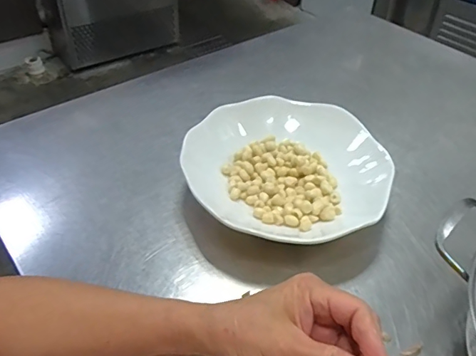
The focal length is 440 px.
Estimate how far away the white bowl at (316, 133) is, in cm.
51.0
